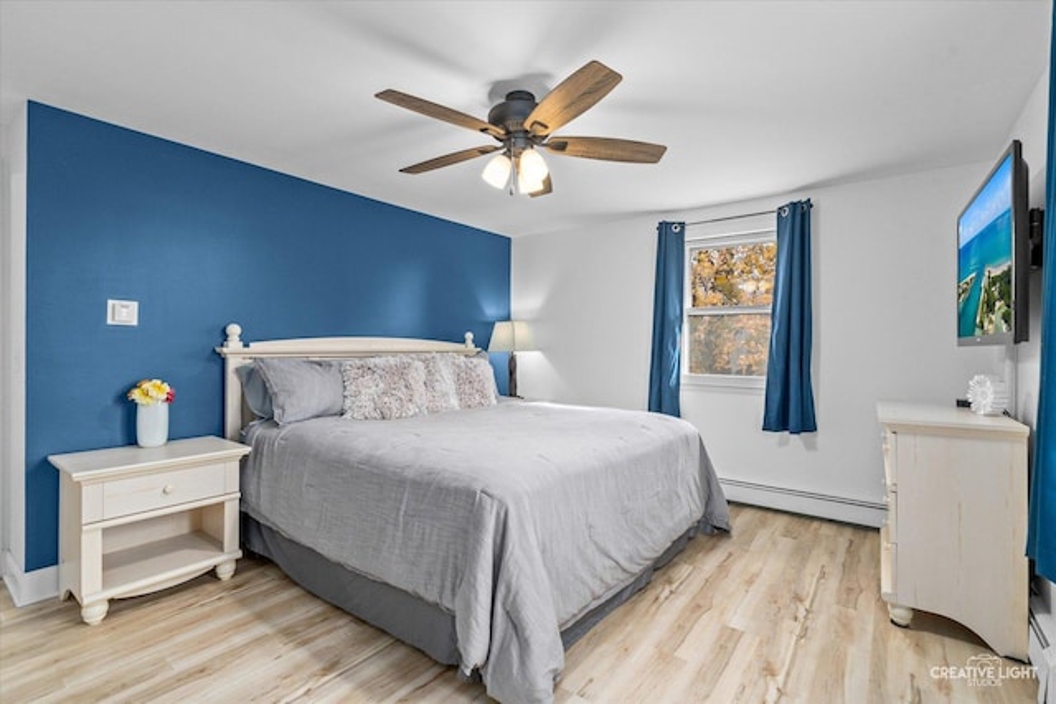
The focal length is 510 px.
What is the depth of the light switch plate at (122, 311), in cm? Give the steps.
Endpoints: (106, 312), (139, 312)
Real size ~ 16.7 cm
Size in pixels = 139 - 106 = 33 px
Depth = focal length * real size / size in pixels = 510 * 16.7 / 33 = 258.1 cm
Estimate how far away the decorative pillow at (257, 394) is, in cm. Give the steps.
Endpoints: (245, 364), (266, 420)
Real size ~ 34.0 cm
Size in pixels = sqrt((266 - 245)**2 + (420 - 364)**2) = 60 px
Depth = focal length * real size / size in pixels = 510 * 34.0 / 60 = 289.0 cm
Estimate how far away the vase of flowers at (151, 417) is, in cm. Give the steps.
Endpoints: (151, 378), (151, 447)
Real size ~ 34.3 cm
Size in pixels = 447 - 378 = 69 px
Depth = focal length * real size / size in pixels = 510 * 34.3 / 69 = 253.5 cm
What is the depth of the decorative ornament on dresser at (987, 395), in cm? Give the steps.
Endpoints: (966, 395), (1008, 395)
Real size ~ 18.4 cm
Size in pixels = 1008 - 966 = 42 px
Depth = focal length * real size / size in pixels = 510 * 18.4 / 42 = 223.4 cm
